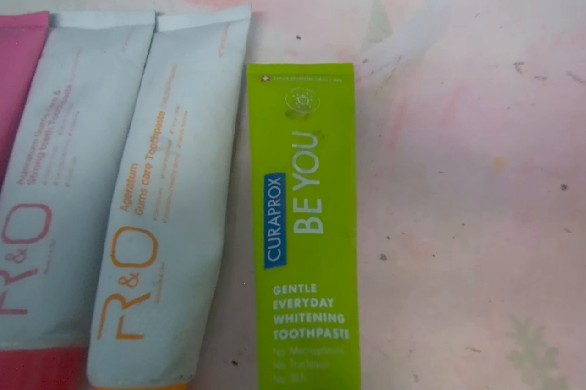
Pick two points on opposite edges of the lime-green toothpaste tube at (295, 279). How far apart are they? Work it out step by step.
Real size ≈ 3.0 cm
Opposite edges: (256, 280), (356, 278)
Size in the image = √((356 − 256)² + (280 − 278)²) = 100 px
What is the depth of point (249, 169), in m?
0.138
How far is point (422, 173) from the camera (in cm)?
14.3
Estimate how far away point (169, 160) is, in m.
0.117
